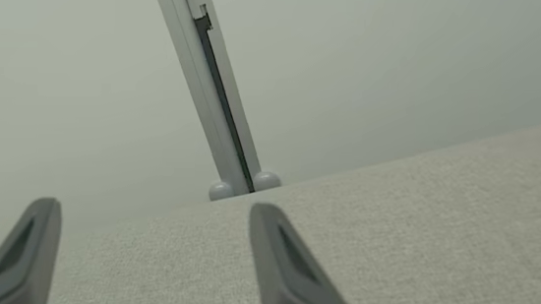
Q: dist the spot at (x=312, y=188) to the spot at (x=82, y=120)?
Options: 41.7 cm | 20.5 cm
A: 41.7 cm
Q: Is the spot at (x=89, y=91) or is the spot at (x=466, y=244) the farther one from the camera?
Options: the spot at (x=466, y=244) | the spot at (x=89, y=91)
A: the spot at (x=89, y=91)
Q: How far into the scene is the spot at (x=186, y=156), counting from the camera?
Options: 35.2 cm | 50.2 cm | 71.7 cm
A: 71.7 cm
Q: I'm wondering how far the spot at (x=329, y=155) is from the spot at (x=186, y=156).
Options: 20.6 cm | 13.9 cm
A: 20.6 cm
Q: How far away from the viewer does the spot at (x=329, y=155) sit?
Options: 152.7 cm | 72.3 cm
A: 72.3 cm
